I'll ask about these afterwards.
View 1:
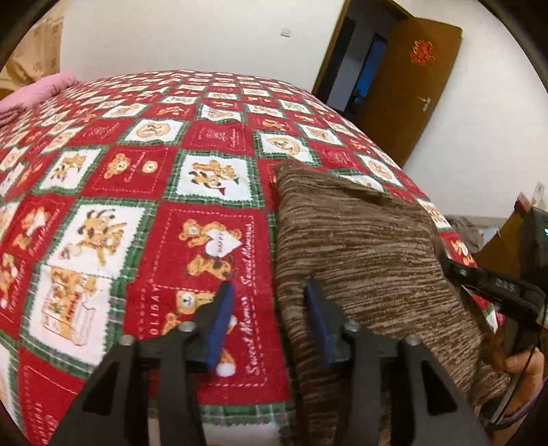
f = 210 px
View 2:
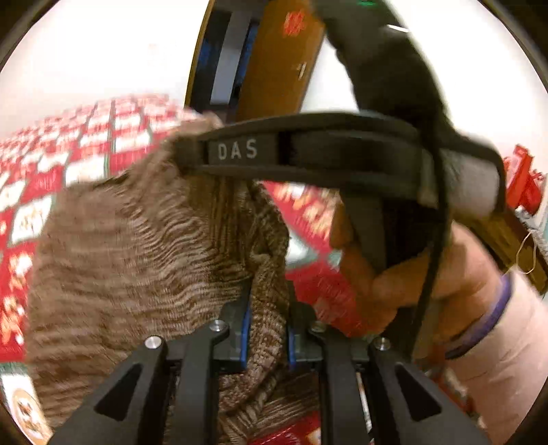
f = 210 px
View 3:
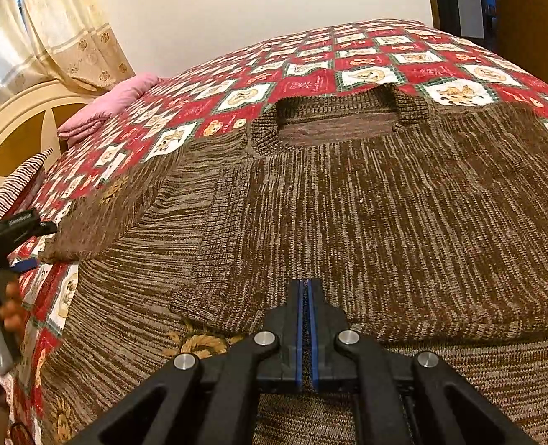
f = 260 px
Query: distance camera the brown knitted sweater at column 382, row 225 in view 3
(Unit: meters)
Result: Estimated at 0.126 metres.
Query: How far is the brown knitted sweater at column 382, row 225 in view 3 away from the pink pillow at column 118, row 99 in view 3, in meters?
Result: Approximately 1.394 metres.
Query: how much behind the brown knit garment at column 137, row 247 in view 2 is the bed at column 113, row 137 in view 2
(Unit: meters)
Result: The bed at column 113, row 137 in view 2 is 0.189 metres farther back.
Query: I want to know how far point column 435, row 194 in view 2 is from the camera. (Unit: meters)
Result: I'd say 0.043 metres.
